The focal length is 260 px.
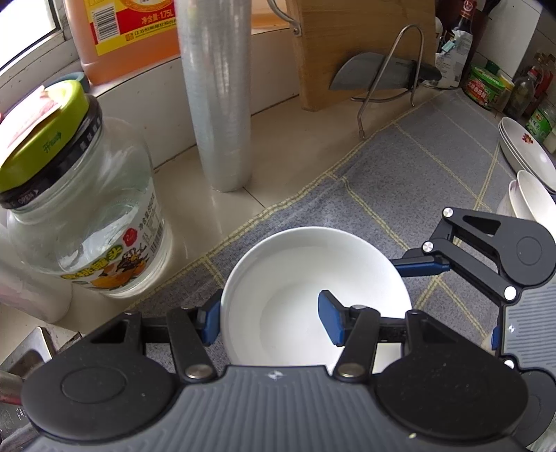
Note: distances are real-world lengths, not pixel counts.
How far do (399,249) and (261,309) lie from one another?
140 millimetres

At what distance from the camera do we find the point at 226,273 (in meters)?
0.196

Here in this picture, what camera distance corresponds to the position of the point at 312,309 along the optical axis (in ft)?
0.528

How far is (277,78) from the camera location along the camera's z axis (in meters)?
0.279

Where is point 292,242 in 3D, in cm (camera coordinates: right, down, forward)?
(1.0, 0.6, 15.8)

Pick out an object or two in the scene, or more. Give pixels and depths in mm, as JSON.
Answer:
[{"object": "white bowl", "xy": [313, 278], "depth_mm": 164}, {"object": "grey checked mat", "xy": [417, 181], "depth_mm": 260}]

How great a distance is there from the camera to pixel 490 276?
103 mm

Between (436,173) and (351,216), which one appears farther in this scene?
(436,173)

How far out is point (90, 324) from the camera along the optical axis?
0.166 m

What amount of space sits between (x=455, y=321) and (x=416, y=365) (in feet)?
0.621

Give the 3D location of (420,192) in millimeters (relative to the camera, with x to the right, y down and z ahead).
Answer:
(159, -45, 252)

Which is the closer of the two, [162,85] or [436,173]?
[162,85]

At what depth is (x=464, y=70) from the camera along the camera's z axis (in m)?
0.413

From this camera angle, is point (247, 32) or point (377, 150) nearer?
point (247, 32)

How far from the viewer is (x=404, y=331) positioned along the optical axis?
81mm

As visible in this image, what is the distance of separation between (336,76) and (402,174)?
0.130 metres

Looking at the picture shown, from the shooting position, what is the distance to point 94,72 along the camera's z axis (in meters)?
0.145

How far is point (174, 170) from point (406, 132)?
0.979 ft
